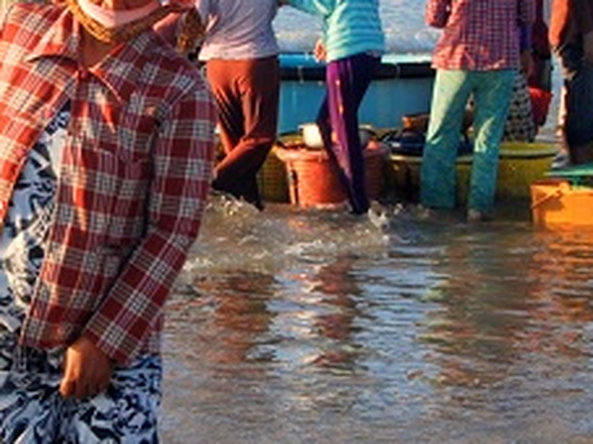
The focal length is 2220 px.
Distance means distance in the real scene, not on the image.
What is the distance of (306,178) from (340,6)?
1033 millimetres

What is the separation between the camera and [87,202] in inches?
183

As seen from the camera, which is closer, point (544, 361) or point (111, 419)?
point (111, 419)

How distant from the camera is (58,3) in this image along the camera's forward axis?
484cm

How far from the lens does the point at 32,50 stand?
471cm

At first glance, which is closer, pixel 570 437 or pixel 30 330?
pixel 30 330

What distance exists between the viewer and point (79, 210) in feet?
15.2

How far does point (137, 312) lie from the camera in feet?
15.4

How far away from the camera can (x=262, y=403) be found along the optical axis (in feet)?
25.7

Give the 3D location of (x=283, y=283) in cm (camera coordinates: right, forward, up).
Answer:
(-6, 1029, -28)

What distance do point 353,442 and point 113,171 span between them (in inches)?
111

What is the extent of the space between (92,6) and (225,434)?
2903 mm

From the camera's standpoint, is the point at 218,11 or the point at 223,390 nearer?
the point at 223,390

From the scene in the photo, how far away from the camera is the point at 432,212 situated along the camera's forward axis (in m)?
12.3

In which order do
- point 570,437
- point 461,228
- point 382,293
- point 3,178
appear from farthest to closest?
point 461,228 > point 382,293 > point 570,437 > point 3,178

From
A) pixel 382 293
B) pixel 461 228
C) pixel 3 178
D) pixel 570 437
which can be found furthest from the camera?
pixel 461 228

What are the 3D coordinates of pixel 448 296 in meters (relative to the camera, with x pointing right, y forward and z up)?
(0.68, 9.96, -0.33)

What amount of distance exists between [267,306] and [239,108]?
2.59 m

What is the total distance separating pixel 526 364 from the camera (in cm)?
853

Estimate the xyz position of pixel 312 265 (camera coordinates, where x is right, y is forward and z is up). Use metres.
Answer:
(0.08, 10.77, -0.21)

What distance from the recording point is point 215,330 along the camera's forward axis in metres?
9.13

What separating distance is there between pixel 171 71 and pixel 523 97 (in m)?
8.39

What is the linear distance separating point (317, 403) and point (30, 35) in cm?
335
